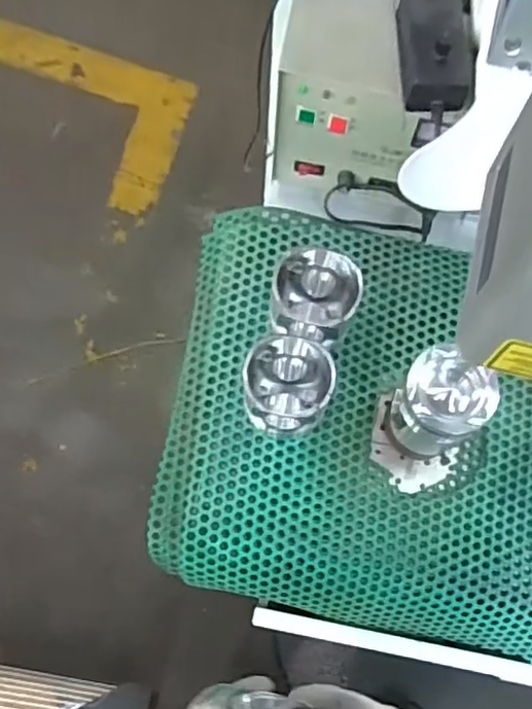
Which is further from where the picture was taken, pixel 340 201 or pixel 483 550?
pixel 340 201

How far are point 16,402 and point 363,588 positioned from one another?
3.396 feet

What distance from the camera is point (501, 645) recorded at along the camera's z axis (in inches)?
22.75

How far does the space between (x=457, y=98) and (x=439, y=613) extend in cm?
44.7

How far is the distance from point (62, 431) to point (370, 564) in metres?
0.958

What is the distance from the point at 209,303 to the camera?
0.672 meters

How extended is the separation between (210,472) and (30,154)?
132.5cm

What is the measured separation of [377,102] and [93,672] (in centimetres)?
103.1

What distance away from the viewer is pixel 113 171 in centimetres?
166.3

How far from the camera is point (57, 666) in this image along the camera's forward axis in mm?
1112

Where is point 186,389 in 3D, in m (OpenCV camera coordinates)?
(-0.077, 0.043, 0.638)

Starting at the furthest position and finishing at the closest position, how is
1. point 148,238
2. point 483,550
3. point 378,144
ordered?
1. point 148,238
2. point 378,144
3. point 483,550

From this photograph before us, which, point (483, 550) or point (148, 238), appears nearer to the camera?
point (483, 550)

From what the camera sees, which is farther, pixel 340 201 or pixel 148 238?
pixel 148 238

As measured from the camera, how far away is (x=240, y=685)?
43.0 centimetres

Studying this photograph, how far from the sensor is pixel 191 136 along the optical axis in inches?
92.98

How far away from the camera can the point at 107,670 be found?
43.63 inches

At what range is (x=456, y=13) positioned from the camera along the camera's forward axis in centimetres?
59.4

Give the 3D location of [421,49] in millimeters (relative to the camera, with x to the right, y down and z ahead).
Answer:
(126, -225, 583)

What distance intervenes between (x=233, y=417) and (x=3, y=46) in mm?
1429

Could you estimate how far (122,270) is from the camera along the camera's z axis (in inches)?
62.73

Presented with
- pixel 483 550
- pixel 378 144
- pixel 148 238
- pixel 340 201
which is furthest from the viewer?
pixel 148 238

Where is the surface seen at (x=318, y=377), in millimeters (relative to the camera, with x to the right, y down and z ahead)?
(49, 28, 598)
